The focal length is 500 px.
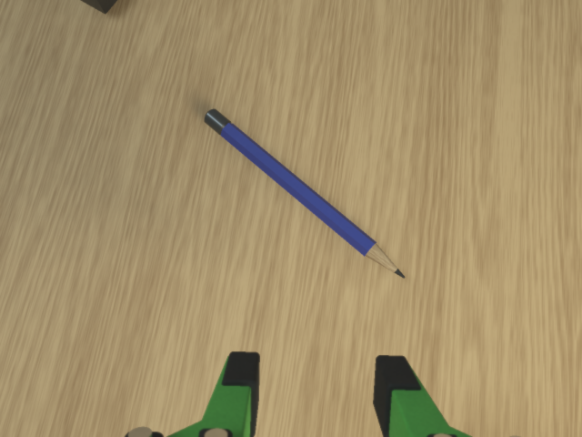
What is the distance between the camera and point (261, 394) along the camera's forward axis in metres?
0.205

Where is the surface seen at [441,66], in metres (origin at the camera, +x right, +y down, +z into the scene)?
(0.073, -0.074, 0.244)

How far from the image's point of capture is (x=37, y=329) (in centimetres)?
21.7

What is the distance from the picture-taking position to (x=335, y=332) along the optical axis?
211 mm

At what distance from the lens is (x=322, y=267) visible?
0.219 meters

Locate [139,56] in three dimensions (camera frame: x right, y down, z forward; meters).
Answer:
(-0.077, -0.082, 0.253)

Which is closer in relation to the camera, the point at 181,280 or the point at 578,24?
the point at 181,280

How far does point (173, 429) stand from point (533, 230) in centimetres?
17.4

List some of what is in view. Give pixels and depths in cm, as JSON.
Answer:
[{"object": "pencil", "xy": [299, 189], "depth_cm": 22.1}]

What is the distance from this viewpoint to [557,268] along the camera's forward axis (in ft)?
0.703

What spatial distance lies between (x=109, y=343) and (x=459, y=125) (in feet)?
0.609

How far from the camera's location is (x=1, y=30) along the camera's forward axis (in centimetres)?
26.1

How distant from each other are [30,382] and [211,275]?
0.087m

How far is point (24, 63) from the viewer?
255mm

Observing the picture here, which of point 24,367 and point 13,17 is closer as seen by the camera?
point 24,367

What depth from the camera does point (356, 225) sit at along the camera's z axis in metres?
0.219

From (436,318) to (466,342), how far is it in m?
0.016
